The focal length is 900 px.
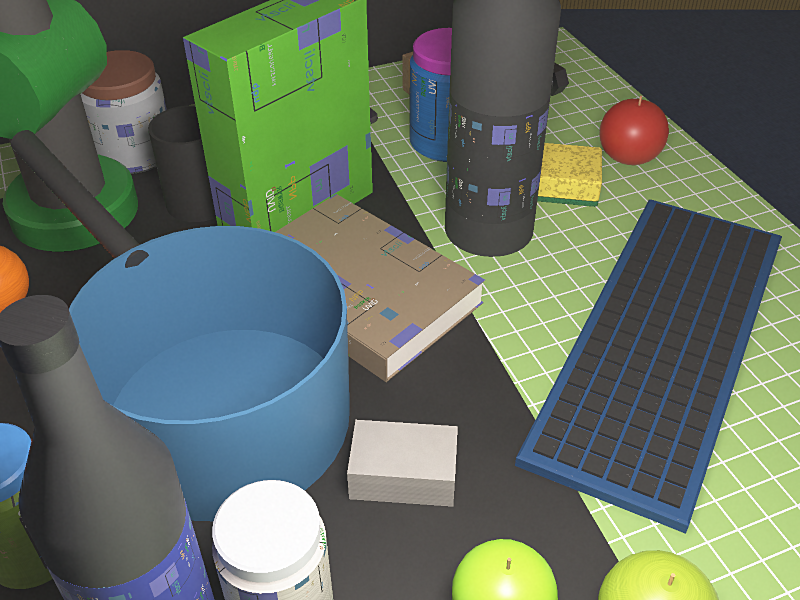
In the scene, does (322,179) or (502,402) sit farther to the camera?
(322,179)

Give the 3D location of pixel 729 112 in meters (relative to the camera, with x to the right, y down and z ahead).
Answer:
(1.011, -0.576, 2.762)

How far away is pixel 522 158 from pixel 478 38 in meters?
0.121

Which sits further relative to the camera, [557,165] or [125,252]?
[557,165]

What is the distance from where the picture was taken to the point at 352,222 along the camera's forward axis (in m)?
0.855

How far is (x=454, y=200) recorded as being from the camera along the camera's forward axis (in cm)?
84.1

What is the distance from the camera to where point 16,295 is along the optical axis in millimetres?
782

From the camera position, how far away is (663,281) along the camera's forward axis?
2.669 feet

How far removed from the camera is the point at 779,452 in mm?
693

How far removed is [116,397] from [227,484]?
0.533 ft

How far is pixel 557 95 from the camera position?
107.6cm

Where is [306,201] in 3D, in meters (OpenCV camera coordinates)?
(-0.090, -0.095, 0.864)

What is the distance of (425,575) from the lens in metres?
0.618

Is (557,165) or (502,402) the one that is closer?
(502,402)

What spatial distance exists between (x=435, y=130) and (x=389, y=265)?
206mm

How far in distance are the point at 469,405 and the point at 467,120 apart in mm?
243

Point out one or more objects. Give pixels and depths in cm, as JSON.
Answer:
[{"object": "bottle", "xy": [95, 474], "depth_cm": 41.4}, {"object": "pot", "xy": [213, 344], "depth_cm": 77.3}]

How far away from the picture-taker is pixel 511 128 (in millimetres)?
764
